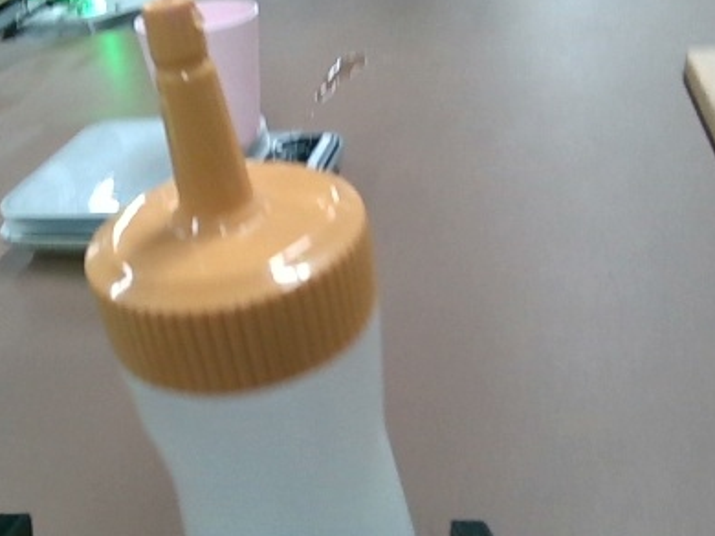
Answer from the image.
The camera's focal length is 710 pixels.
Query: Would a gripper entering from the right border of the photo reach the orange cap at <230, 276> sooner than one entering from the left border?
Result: no
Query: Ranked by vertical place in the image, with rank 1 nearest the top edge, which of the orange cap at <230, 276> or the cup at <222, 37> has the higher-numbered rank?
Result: the orange cap
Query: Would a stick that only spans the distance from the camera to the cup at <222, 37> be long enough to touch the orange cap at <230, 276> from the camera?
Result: yes
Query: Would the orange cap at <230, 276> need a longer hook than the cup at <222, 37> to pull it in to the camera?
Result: no
